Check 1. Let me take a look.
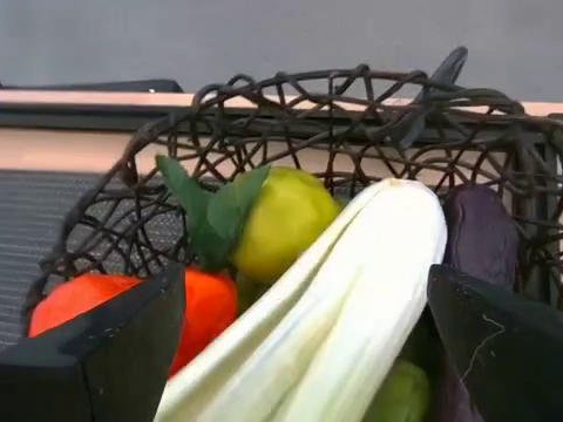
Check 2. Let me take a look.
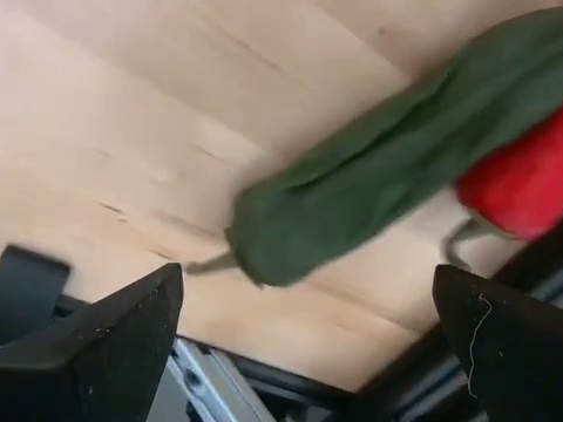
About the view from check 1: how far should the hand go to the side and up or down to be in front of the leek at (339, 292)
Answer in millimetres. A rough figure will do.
13 mm right and 25 mm down
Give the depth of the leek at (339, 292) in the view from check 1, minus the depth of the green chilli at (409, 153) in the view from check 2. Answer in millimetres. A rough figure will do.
39 mm
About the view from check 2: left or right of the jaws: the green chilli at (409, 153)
right
